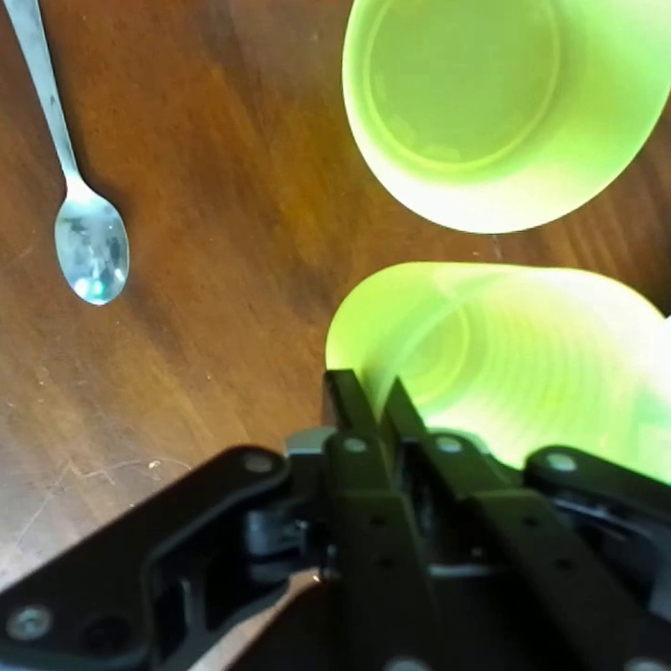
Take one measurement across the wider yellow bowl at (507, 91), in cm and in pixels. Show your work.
Physical size: about 11.1 cm
Opposite edges: (349, 116), (659, 116)
Apparent size = 659 - 349 = 310 px
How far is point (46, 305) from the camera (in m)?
0.297
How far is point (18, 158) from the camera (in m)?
0.277
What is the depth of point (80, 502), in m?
0.330
